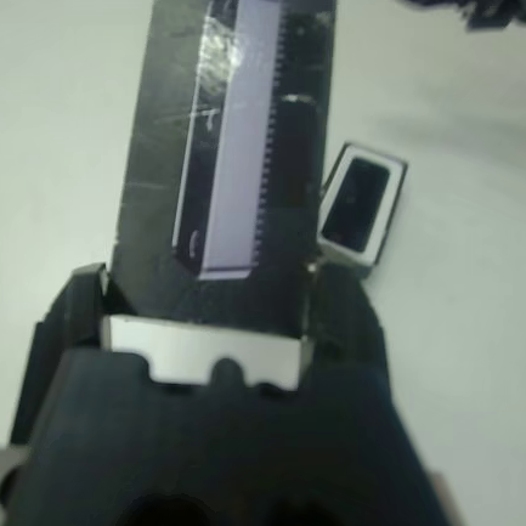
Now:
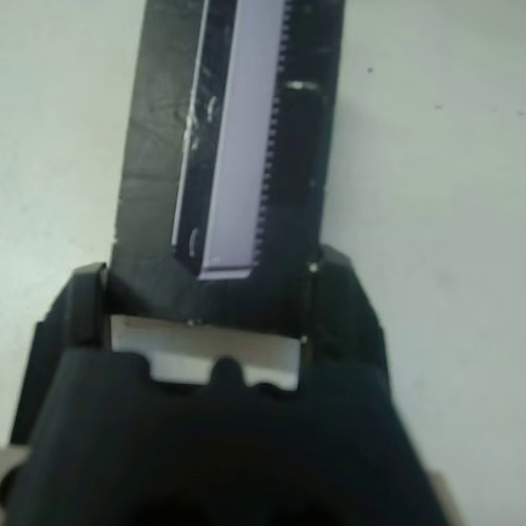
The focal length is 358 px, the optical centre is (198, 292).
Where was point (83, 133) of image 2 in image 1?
hidden
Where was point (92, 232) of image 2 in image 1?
hidden
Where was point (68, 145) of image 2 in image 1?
hidden
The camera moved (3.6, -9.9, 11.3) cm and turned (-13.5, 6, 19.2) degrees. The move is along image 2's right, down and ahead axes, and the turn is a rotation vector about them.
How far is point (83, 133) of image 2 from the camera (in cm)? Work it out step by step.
Match in image 1: hidden, so can't triangulate
Estimated depth ≈ 14.8 cm
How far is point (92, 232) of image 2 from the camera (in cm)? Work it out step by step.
Match in image 1: hidden, so can't triangulate
Estimated depth ≈ 13.4 cm
